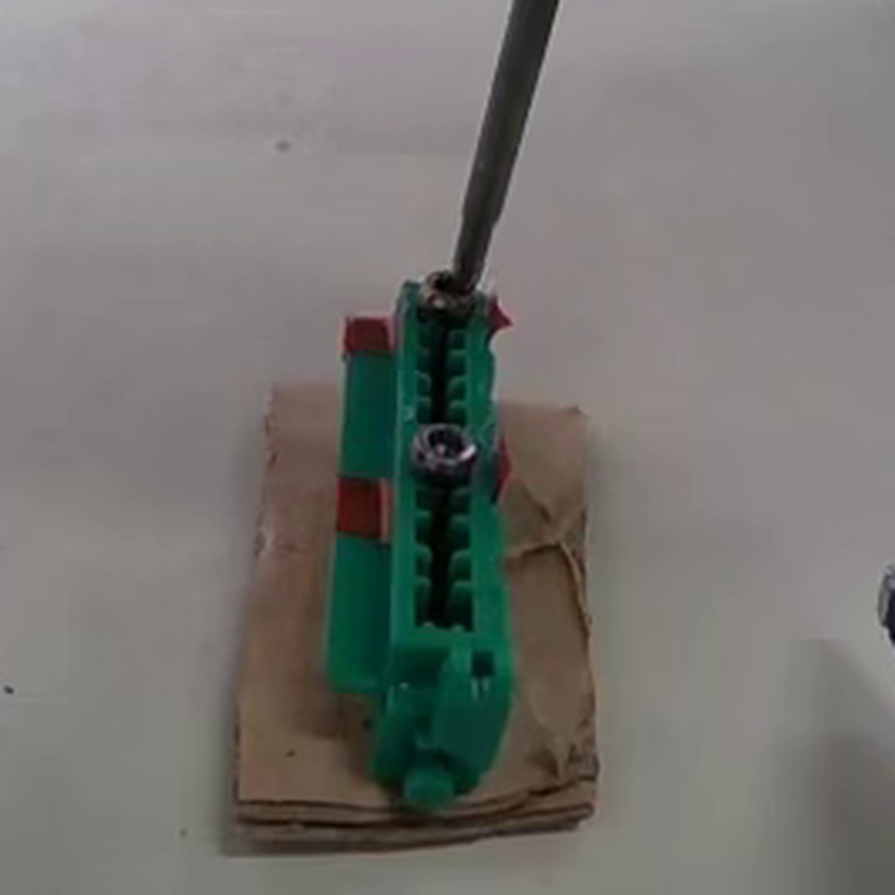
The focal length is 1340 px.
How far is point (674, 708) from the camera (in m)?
0.108
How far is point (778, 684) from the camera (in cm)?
11.0
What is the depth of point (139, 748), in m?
0.105
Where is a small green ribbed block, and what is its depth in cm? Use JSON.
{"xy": [422, 647], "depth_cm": 9.3}
